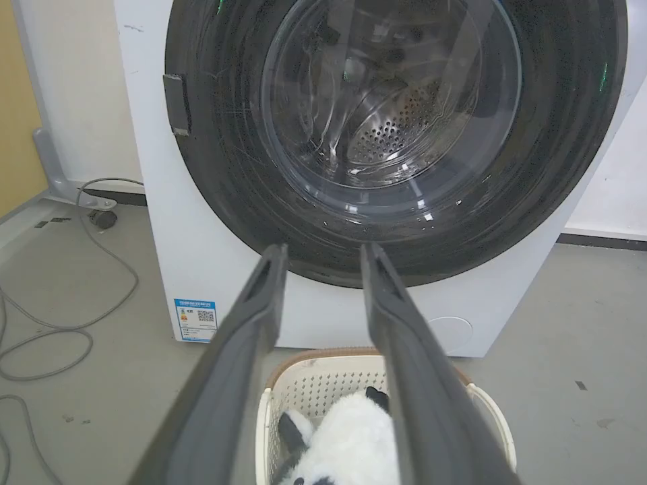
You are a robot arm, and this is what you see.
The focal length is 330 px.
1. Depth of the point at (142, 304) from the viewer?
A: 23.8 centimeters
B: 42.0 centimeters
C: 74.0 centimeters
C: 74.0 centimeters
2. What's the depth to the point at (382, 154)?
A: 29.1 centimeters
B: 46.8 centimeters
B: 46.8 centimeters
3. Work out whether the point at (627, 67) or the point at (74, 421) is the more distant one.
A: the point at (627, 67)
B: the point at (74, 421)
B: the point at (74, 421)
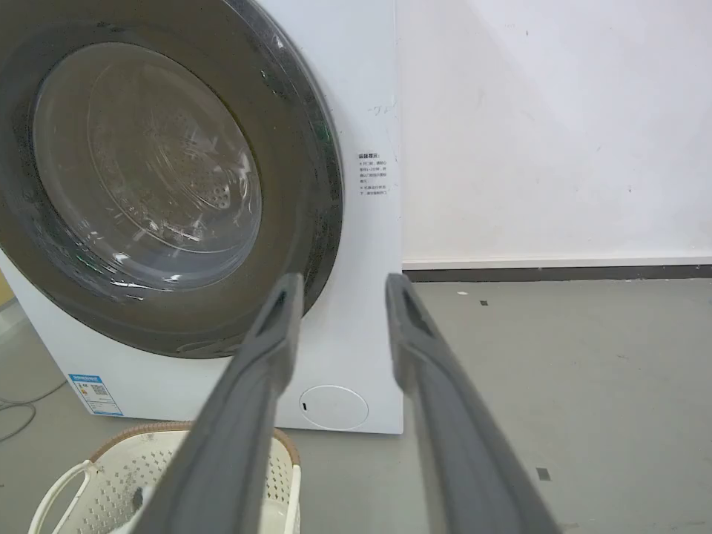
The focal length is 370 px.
4. Depth of the point at (209, 211) from the viewer?
A: 103.9 centimeters
B: 222.1 centimeters
C: 48.6 centimeters
C: 48.6 centimeters
5. What's the depth to the point at (519, 310)?
A: 93.3 centimeters
B: 47.8 centimeters
C: 356.3 centimeters
D: 182.4 centimeters
A: 93.3 centimeters
6. Work out whether the point at (513, 295) or the point at (70, 118) is the more distant one.
A: the point at (513, 295)
B: the point at (70, 118)
A: the point at (513, 295)
